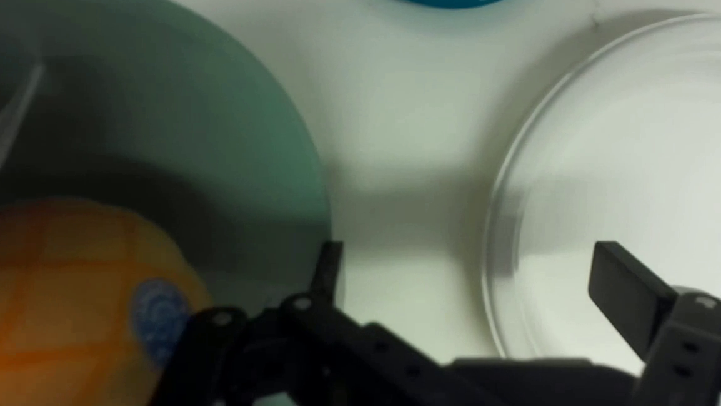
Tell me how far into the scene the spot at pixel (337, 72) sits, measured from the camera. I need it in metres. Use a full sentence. The distance between the lens and the spot at pixel (337, 72) is 0.170 m.
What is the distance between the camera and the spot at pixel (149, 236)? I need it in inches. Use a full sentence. Along the camera's viewing axis, the spot at pixel (149, 236) is 5.6 in out.
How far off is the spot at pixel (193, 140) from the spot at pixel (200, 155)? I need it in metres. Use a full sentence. The segment joining the spot at pixel (200, 155) and the spot at pixel (193, 140) has a length of 0.006 m.
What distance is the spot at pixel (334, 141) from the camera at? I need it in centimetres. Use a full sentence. Looking through the camera, the spot at pixel (334, 141) is about 17.3 cm away.
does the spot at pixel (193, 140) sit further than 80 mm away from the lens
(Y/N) Y
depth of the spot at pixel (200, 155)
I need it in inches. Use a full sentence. Relative to the camera, the spot at pixel (200, 155) sits at a depth of 6.6 in.
